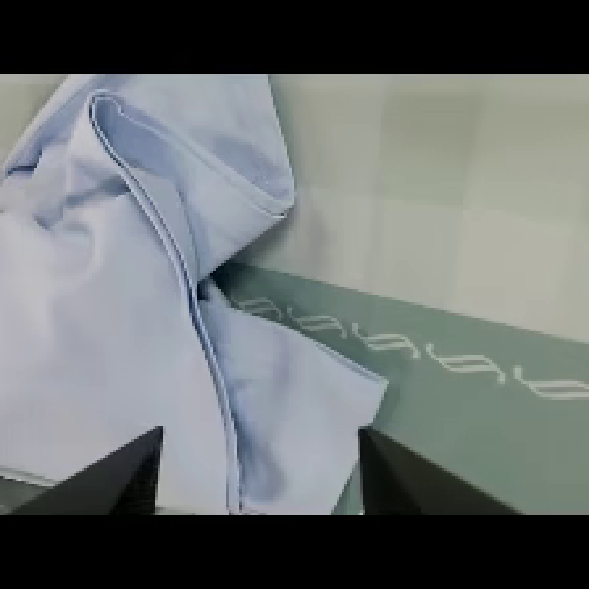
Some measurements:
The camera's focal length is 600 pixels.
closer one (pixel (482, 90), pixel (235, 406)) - Pixel (482, 90)
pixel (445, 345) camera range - 23 cm
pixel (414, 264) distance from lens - 23 cm
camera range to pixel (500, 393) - 22 cm
